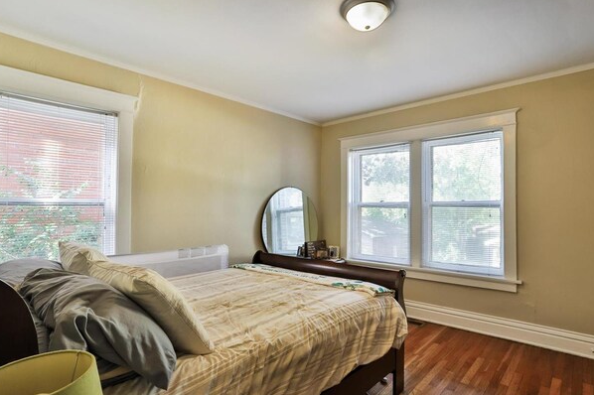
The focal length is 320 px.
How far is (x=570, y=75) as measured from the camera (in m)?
2.69

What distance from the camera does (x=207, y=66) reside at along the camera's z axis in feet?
8.99

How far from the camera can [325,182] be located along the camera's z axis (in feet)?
14.6

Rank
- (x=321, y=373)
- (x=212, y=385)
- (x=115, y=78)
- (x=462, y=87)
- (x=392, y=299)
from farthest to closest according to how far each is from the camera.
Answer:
(x=462, y=87) > (x=115, y=78) > (x=392, y=299) > (x=321, y=373) > (x=212, y=385)

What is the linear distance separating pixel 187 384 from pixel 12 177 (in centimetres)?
206

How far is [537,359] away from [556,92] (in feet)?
7.40

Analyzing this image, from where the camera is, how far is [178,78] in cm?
298

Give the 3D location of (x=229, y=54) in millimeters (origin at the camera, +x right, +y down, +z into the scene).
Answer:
(-517, -1111, 2505)

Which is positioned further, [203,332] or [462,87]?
[462,87]

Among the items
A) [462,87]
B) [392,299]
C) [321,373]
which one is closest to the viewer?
[321,373]

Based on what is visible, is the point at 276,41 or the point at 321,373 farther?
the point at 276,41

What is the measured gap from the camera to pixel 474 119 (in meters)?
3.17

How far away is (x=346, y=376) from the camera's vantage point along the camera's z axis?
168 cm

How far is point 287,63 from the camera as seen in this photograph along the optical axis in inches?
104

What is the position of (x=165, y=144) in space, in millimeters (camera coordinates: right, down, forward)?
(-1183, -478, 2916)

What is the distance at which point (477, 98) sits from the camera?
3.19 m

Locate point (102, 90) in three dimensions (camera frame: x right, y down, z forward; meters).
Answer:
(-1.52, -0.84, 2.56)

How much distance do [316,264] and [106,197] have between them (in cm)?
178

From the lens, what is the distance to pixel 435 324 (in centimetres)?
334

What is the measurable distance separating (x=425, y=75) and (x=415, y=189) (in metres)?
1.23

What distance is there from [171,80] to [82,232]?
1503 millimetres

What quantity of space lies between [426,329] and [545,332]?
0.99 m

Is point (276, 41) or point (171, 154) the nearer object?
point (276, 41)
